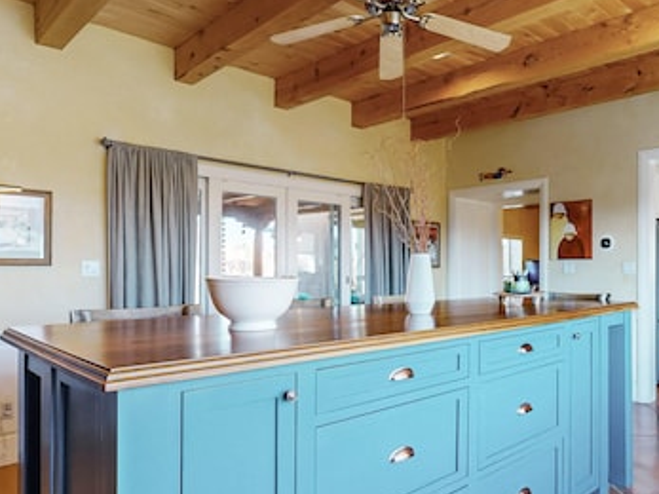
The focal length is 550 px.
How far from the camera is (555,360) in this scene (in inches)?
83.7

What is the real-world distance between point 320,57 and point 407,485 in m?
3.49

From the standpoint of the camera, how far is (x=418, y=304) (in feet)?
6.97

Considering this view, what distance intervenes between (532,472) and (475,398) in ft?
1.77

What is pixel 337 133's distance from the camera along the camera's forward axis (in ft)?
17.1

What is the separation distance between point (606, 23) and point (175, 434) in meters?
3.57

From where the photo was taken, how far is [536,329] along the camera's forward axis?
2.03 m

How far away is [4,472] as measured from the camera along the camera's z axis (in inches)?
135

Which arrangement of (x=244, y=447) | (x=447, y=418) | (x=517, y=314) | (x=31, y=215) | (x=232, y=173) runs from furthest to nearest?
(x=232, y=173)
(x=31, y=215)
(x=517, y=314)
(x=447, y=418)
(x=244, y=447)

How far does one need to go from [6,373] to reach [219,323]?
7.55ft

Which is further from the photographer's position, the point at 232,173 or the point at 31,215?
the point at 232,173

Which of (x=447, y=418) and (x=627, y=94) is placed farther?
(x=627, y=94)

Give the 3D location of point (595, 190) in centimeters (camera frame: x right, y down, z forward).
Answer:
(242, -51, 473)

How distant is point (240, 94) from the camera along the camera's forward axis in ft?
15.1

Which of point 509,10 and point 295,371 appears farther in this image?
point 509,10

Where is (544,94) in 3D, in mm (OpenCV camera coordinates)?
(1923, -1359, 4726)

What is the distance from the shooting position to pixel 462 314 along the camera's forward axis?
2.13 meters

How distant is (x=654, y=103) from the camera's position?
14.3 feet

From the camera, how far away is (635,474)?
2.82m

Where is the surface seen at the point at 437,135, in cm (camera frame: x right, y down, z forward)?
(113, -113, 558)

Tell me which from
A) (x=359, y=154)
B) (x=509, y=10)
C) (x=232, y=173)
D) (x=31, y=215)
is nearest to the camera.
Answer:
(x=509, y=10)

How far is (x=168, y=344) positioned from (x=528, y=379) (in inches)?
51.9

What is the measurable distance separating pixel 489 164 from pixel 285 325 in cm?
440
